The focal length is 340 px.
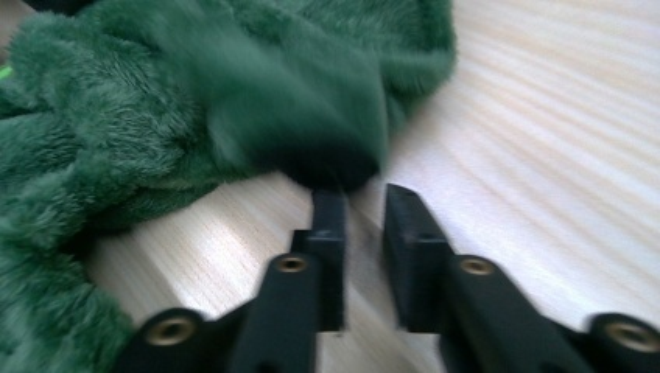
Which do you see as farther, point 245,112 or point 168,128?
point 168,128

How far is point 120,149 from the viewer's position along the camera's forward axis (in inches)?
4.42

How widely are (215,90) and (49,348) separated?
0.083m

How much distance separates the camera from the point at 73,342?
0.300 feet

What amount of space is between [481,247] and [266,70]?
8.8 cm

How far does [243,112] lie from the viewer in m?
0.094

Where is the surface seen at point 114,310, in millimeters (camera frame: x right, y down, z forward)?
(-64, 37, 100)

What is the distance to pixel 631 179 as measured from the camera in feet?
0.382

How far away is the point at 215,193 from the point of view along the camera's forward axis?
13.2 centimetres

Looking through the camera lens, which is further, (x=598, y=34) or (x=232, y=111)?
(x=598, y=34)

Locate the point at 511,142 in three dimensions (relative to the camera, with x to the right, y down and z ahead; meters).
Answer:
(0.069, -0.017, 0.127)

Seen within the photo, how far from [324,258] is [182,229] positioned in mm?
79

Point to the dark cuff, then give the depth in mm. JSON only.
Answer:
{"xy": [335, 167], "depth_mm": 96}

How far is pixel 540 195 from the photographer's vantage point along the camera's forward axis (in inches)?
4.63

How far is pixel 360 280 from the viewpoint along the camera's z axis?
113 mm

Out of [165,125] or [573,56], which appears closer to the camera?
[165,125]

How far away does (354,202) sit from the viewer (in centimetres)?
12.0

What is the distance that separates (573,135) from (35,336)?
0.184 meters
